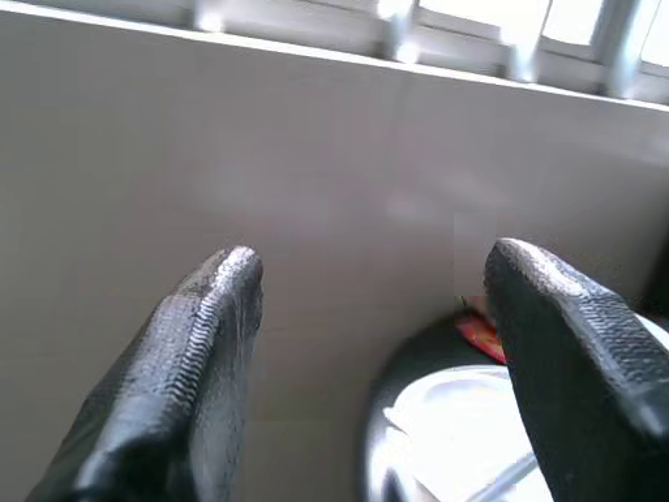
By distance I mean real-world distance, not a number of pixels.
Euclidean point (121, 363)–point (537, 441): 6.1 cm
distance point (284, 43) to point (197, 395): 38.0 cm
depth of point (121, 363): 6.5 cm
